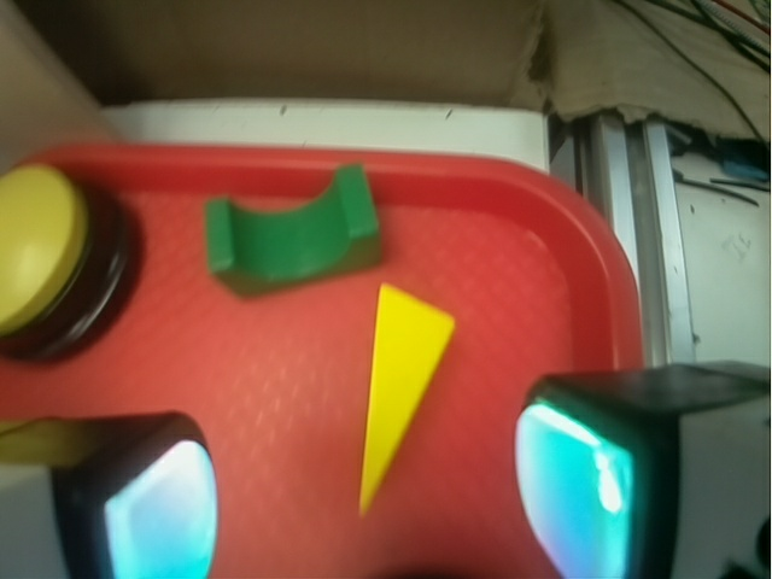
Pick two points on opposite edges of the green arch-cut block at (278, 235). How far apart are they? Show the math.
Real span: about 6.1 cm
Opposite edges: (207, 254), (375, 211)
Apparent span = sqrt((375 - 207)^2 + (254 - 211)^2) = 173 px
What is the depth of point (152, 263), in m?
0.18
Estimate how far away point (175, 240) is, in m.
0.18
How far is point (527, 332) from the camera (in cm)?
15.3
